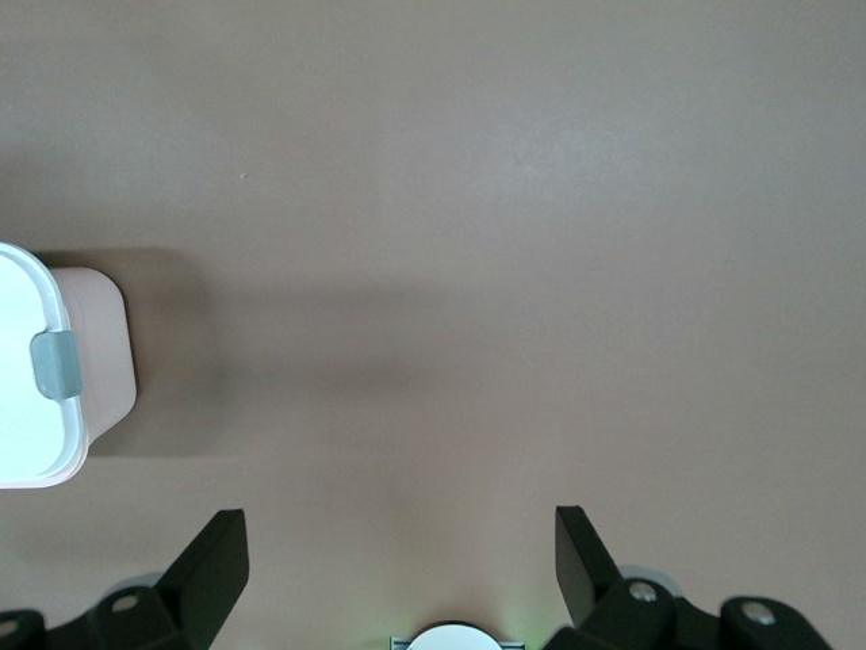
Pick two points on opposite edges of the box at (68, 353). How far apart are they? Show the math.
Physical span ≈ 21.9 cm
Edge pixels: (68, 268), (68, 478)
Span in the image = 478 − 268 = 210 px
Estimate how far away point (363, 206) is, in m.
0.601
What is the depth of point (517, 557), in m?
0.692
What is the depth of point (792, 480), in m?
0.646
